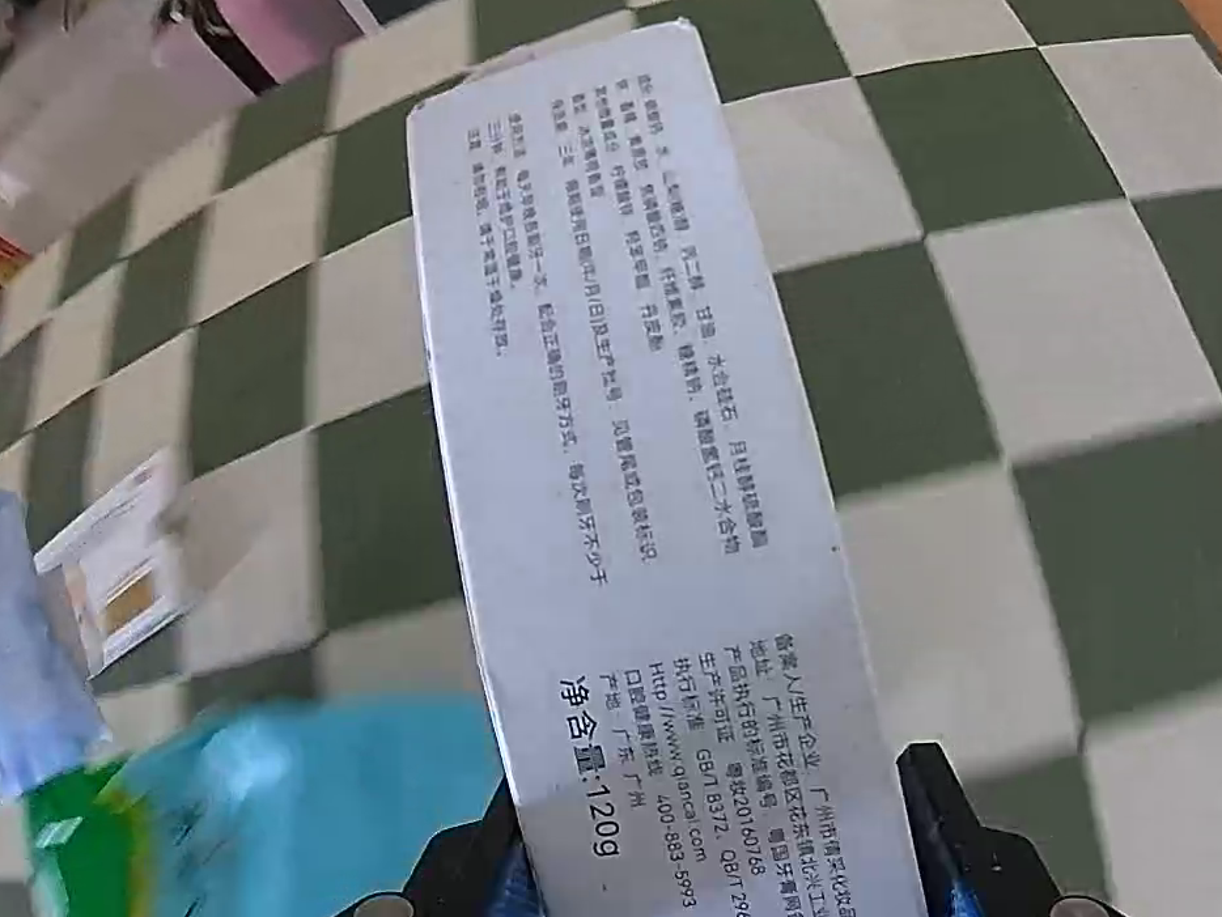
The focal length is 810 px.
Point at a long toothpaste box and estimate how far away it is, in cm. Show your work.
Position in the image: (632, 451)
Endpoints: (501, 750), (870, 665)
Size in pixels = sqrt((870 - 501)**2 + (750 - 665)**2) = 379 px
True size ~ 4.8 cm
Distance = focal length * true size / size in pixels = 810 * 4.8 / 379 = 10.3 cm
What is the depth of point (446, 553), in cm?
24.9
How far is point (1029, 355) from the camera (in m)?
0.229
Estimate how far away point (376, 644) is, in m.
0.248
